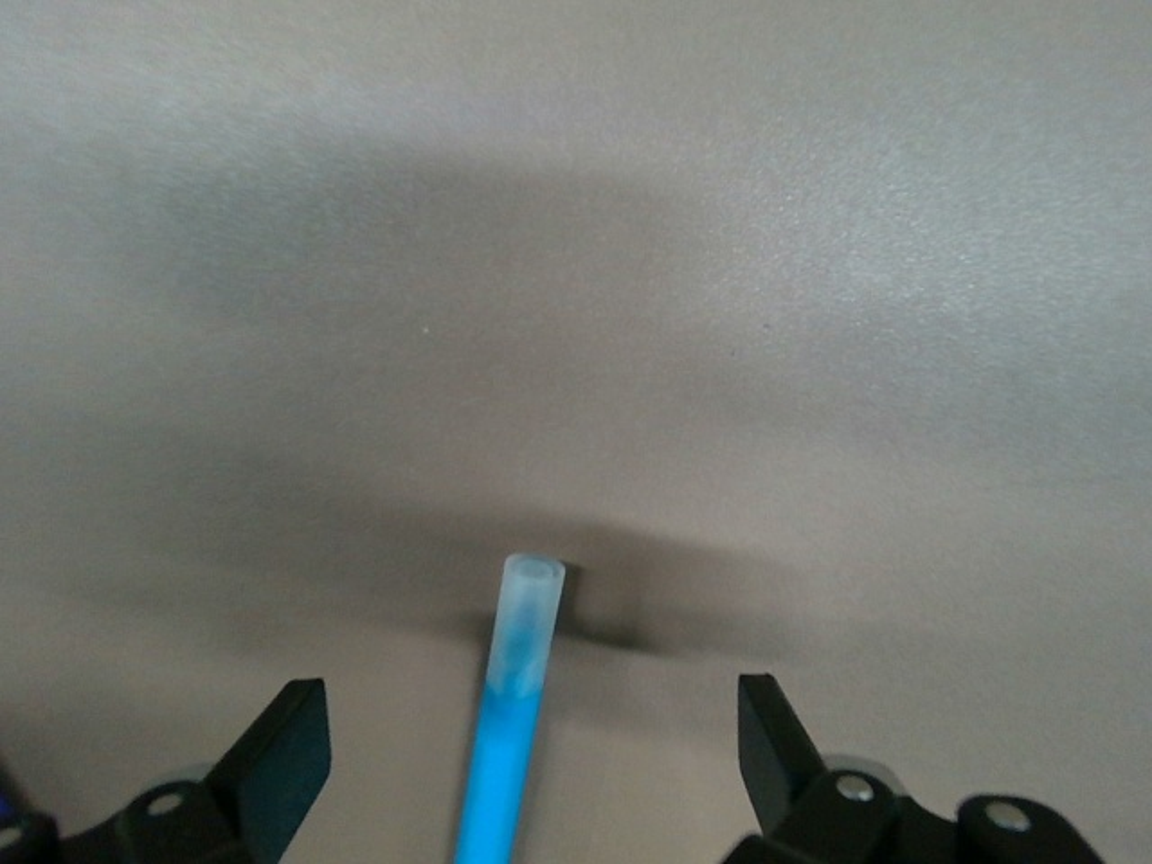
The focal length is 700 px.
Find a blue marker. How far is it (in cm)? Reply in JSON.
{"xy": [506, 711], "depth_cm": 18.1}
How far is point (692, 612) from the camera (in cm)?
18.2
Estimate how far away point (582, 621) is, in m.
0.185
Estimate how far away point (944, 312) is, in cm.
15.8
